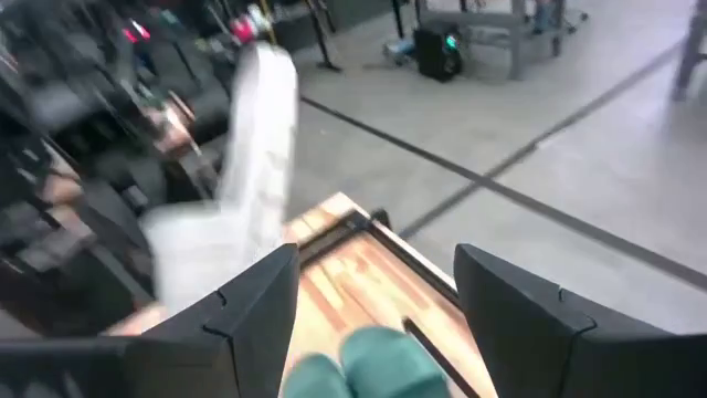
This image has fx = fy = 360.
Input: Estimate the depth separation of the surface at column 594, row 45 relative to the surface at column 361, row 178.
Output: about 2.4ft
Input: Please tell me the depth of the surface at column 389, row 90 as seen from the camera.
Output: about 12.6ft
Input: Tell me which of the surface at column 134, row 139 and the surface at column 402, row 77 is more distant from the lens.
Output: the surface at column 402, row 77
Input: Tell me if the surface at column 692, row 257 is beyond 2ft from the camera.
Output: yes
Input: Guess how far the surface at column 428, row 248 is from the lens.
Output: about 6.5ft
